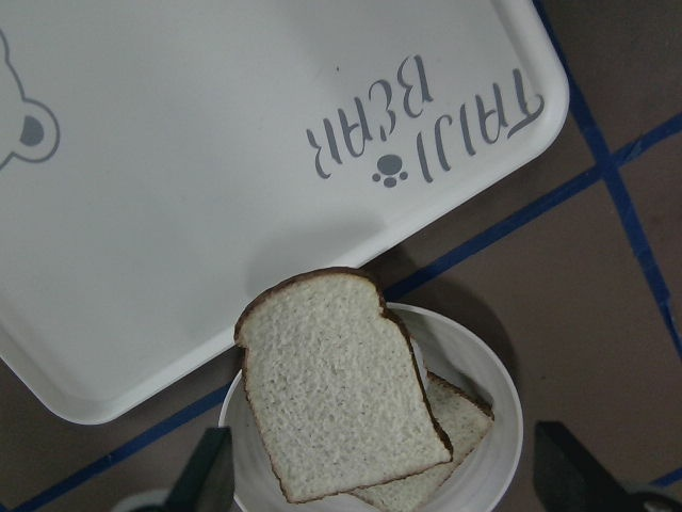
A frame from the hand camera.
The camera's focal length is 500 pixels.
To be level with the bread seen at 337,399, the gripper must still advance 127 millimeters.
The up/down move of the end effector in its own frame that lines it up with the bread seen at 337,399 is 41 millimeters down.
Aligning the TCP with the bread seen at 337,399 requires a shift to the left.
